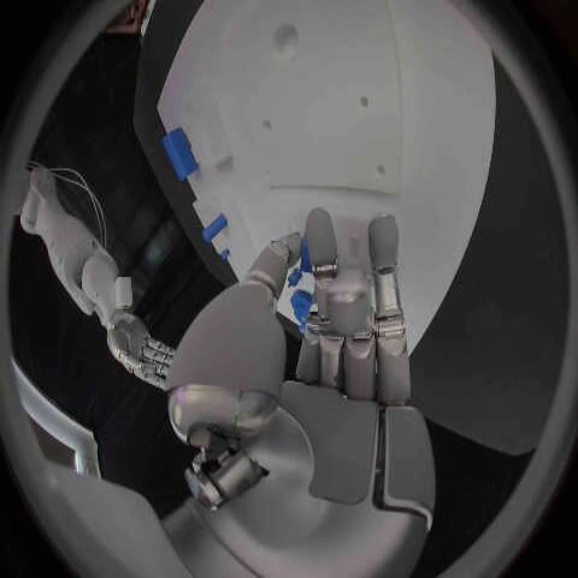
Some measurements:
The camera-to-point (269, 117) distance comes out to 8.9 centimeters.
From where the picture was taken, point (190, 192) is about 28.7 centimeters away.
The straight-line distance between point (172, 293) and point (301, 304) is 134.6 centimeters.
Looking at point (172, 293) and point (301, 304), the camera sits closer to point (301, 304).
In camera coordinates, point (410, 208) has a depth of 8.0 centimeters.
